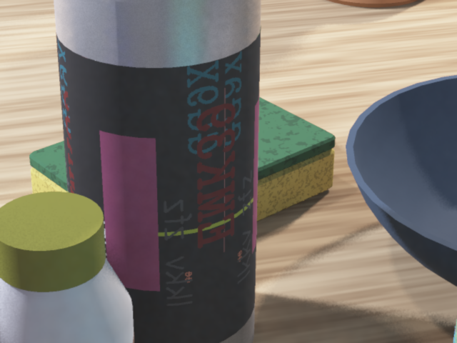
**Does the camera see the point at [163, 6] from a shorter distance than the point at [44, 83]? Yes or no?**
Yes

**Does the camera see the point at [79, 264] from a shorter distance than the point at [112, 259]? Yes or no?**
Yes

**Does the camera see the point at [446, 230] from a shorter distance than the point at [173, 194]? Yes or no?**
No

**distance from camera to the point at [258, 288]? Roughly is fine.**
Measured from the camera, the point at [258, 288] is 45 centimetres away.

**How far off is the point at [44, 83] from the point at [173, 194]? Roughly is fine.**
Measured point to point, the point at [173, 194] and the point at [44, 83] are 27 centimetres apart.

